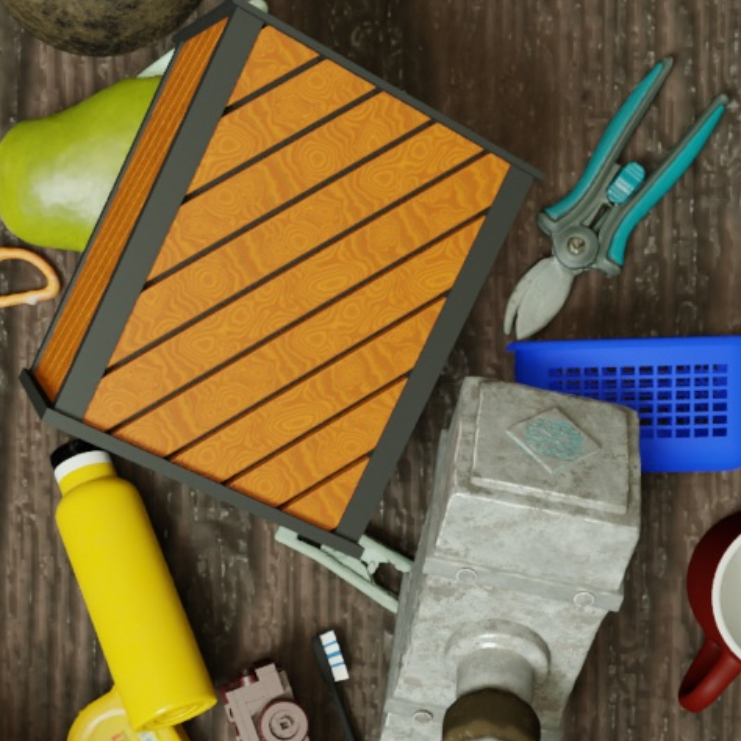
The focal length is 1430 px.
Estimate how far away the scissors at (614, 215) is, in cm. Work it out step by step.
Opposite edges: (670, 72), (503, 320)
Real size across the view ≈ 14.3 cm
Size in pixels = √((670 - 503)² + (320 - 72)²) = 299 px
Distance from the camera = focal length · real size / size in pixels = 1430 · 14.3 / 299 = 68.4 cm
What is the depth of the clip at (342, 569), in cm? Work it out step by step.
Opposite edges: (277, 527), (398, 604)
Real size across the view ≈ 7.0 cm
Size in pixels = √((398 - 277)² + (604 - 527)²) = 143 px
Distance from the camera = focal length · real size / size in pixels = 1430 · 7.0 / 143 = 70.0 cm
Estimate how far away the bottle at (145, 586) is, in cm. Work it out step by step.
Opposite edges: (72, 444), (174, 725)
Real size across the view ≈ 14.5 cm
Size in pixels = √((174 - 72)² + (725 - 444)²) = 299 px
Distance from the camera = focal length · real size / size in pixels = 1430 · 14.5 / 299 = 69.3 cm
